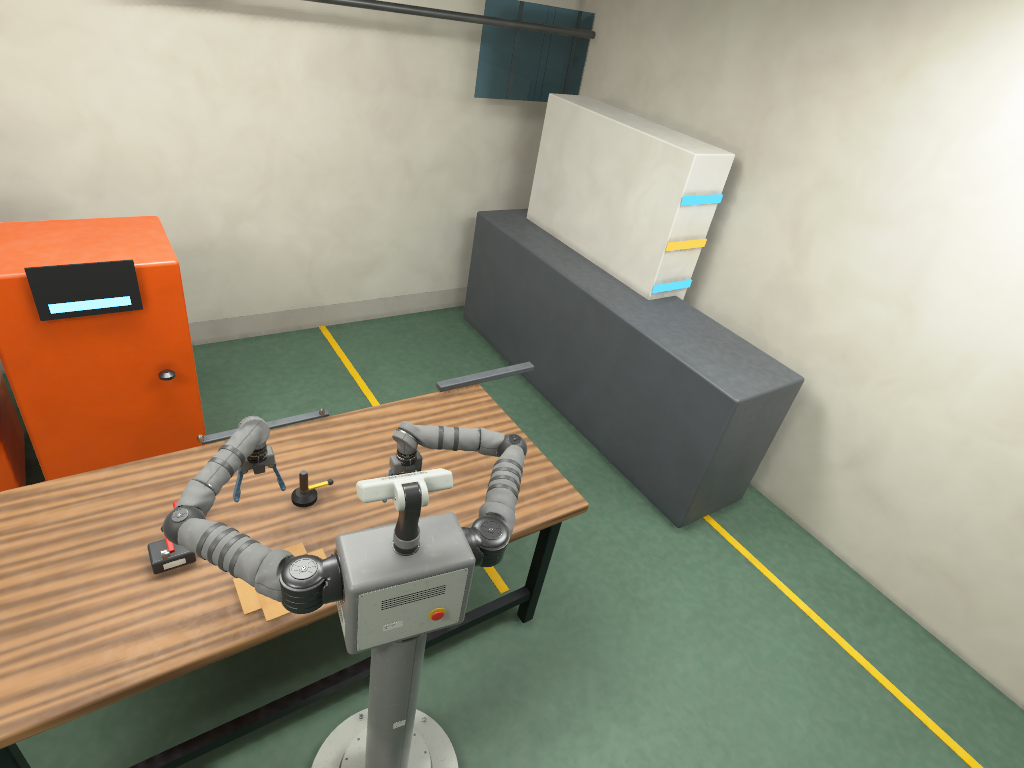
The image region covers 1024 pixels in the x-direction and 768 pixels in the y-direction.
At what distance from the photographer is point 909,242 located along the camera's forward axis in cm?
292.8

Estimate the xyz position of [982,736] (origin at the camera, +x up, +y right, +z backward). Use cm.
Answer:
(-161.7, 215.8, -277.0)

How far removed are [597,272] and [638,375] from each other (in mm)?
875

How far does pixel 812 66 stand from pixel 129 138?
3720mm

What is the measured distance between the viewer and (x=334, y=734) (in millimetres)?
2286

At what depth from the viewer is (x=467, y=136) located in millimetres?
4496

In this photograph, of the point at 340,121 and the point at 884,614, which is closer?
the point at 884,614

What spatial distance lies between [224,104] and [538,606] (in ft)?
10.903

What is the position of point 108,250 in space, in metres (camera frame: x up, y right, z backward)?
(0.572, -1.729, -2.587)

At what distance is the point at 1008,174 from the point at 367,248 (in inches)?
148.53

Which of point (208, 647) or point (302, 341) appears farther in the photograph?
point (302, 341)

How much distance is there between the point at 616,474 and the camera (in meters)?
3.848

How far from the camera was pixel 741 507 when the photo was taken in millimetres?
3785

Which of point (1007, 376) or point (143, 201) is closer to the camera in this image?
point (1007, 376)

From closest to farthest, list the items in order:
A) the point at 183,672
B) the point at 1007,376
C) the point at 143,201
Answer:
the point at 183,672 → the point at 1007,376 → the point at 143,201

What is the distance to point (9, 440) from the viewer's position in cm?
288.4

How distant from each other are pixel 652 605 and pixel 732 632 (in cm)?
40.7

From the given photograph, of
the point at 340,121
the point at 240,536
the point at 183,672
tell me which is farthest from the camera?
the point at 340,121

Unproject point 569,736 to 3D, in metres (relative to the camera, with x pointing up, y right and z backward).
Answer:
(-1.440, 0.235, -2.467)

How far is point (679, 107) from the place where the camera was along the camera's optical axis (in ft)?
12.681

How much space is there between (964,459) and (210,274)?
176.41 inches

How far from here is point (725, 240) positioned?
12.395 feet

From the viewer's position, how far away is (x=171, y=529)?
1.503 meters
